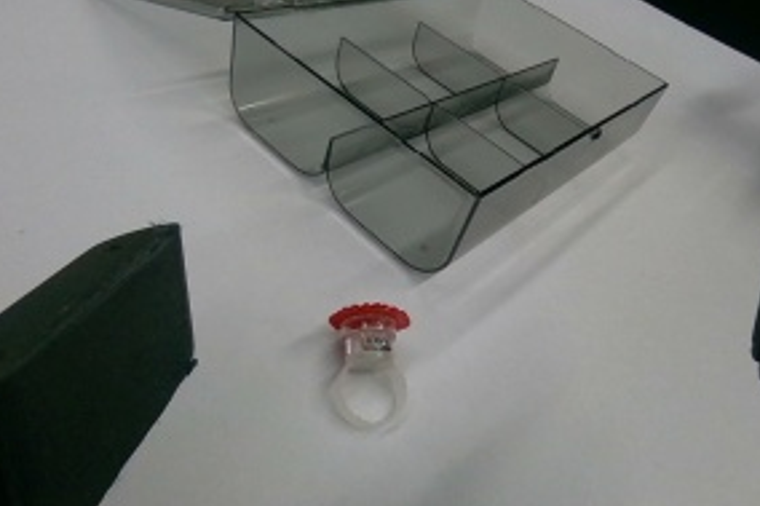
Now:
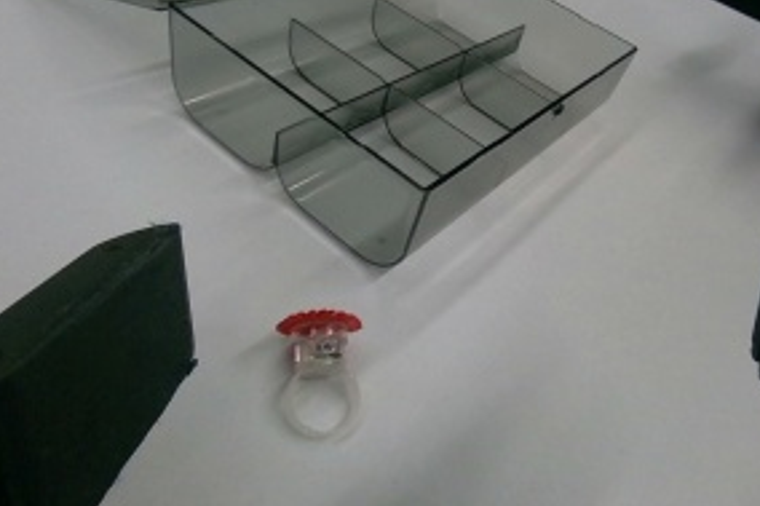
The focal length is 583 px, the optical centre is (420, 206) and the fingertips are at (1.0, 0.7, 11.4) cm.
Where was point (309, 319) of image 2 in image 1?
[362, 312]
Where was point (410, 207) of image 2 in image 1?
[460, 213]
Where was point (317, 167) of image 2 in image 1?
[366, 174]
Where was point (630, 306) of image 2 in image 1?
[658, 326]
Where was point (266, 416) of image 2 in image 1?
[316, 404]
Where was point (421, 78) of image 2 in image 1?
[462, 100]
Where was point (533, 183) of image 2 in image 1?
[567, 205]
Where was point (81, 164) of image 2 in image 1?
[139, 160]
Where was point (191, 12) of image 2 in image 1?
[256, 22]
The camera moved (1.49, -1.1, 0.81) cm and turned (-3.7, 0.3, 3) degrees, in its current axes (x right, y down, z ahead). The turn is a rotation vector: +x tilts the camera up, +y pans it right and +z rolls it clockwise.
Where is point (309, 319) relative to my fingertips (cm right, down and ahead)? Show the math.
Match in image 1: (362, 312)
Lens distortion: small
With the camera's turn undone = (362, 312) rotated by (3.7, -0.3, -3) degrees = (364, 276)
Disparity in x = 364 - 309 = 55 px
Pixels from centre = 364 - 420 = -56 px
Depth = (focal length · move right - pixels from centre · move ahead) / disparity = (583 · 1.49 - (-56) · 0.81) / 55 = (868.67 - (-45.36)) / 55 = 914.03 / 55 = 16.6 cm
Right of the camera = (x - centre x) · depth / focal length = (309 - 420) · 16.6 / 583 = -3.2 cm
Down from the camera = (y - centre y) · depth / focal length = (319 - 206) · 16.6 / 583 = 3.2 cm
Offset = (right, down, depth) - fingertips = (-3.2, 3.2, 16.6) - (1.0, 0.7, 11.4) = (-4.2, 2.5, 5.2) cm
Would the fingertips close on that exact spot? no
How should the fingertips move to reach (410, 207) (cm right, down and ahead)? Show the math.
Match in image 1: (460, 213)
Lens distortion: small
With the camera's turn undone = (460, 213) rotated by (3.7, -0.3, -3) degrees = (456, 173)
Disparity in x = 456 - 410 = 46 px
Pixels from centre = 456 - 420 = 36 px
Depth = (focal length · move right - pixels from centre · move ahead) / disparity = (583 · 1.49 - 36 · 0.81) / 46 = (868.67 - 29.16) / 46 = 839.51 / 46 = 18.3 cm
Right of the camera = (x - centre x) · depth / focal length = (410 - 420) · 18.3 / 583 = -0.3 cm
Down from the camera = (y - centre y) · depth / focal length = (207 - 206) · 18.3 / 583 = 0.0 cm
Offset = (right, down, depth) - fingertips = (-0.3, 0.0, 18.3) - (1.0, 0.7, 11.4) = (-1.3, -0.7, 6.9) cm
Would the fingertips close on that exact spot? no
